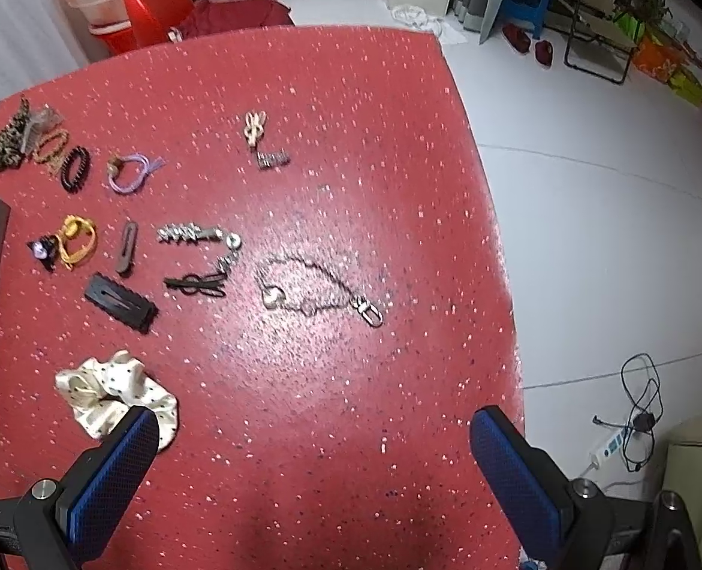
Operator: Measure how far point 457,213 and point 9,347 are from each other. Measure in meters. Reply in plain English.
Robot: Going straight from point 457,213 to point 9,347 covers 0.478 m.
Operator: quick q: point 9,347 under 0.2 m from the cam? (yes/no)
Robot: no
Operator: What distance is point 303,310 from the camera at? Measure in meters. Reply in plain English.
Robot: The camera is separated from point 303,310 by 0.293 m.
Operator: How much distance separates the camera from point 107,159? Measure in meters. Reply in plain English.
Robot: In camera coordinates, point 107,159 has a depth of 0.332 m.
